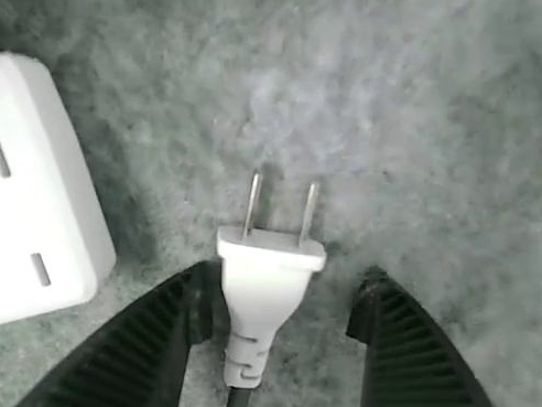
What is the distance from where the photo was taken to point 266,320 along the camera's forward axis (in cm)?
12.5

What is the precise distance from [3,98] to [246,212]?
0.193 ft

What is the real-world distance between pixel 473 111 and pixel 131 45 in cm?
8.2

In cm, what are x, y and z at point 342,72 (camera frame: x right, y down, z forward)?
(1.6, -3.0, 11.7)

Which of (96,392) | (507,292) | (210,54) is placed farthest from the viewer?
(507,292)

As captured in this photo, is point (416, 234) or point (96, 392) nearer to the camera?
point (96, 392)

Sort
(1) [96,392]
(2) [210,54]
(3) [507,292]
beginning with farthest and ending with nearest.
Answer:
(3) [507,292] > (2) [210,54] > (1) [96,392]

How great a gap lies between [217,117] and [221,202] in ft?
0.068

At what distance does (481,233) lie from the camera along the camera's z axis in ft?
0.430

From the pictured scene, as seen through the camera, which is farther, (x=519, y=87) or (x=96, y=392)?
(x=519, y=87)

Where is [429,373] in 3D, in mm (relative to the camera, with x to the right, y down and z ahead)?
(29, 31, 94)

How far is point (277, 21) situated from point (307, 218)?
4.7cm

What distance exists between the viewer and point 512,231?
13.2cm

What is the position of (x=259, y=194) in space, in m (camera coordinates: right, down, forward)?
(-0.003, -0.002, 0.123)

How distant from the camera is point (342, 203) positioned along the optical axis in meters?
0.125

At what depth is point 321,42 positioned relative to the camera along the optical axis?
0.115 m

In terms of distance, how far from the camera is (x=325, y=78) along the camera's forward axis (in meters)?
0.117

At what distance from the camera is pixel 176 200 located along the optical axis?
0.120m

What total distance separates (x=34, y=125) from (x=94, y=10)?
0.031m

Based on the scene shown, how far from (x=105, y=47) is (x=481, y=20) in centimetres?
8.6

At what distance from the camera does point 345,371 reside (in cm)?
13.9

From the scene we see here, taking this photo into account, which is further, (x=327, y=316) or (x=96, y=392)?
(x=327, y=316)

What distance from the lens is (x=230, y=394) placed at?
136mm
